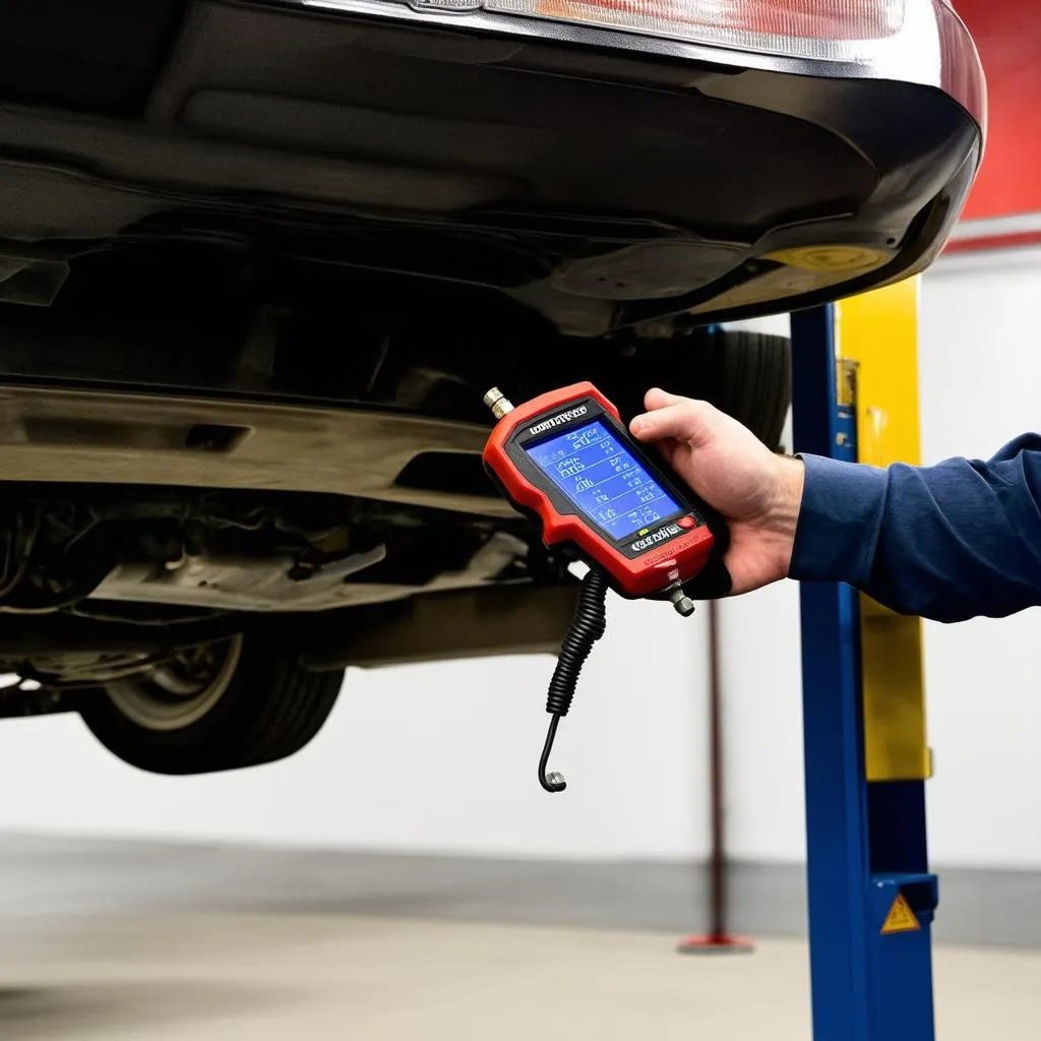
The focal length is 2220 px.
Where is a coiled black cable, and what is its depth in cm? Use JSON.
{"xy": [573, 664], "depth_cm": 154.7}
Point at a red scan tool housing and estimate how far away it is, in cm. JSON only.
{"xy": [580, 528], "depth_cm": 149.8}
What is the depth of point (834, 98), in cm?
168.8
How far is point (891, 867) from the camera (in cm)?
223.1
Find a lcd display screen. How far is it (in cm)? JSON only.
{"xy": [604, 480], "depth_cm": 153.8}
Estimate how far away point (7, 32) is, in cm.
148.4
